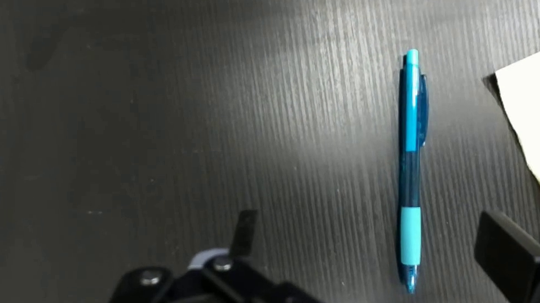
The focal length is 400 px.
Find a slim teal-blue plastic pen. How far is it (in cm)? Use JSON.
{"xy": [411, 172], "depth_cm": 22.8}
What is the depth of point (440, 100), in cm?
23.2
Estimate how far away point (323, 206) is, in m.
0.23
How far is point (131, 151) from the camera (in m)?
0.22
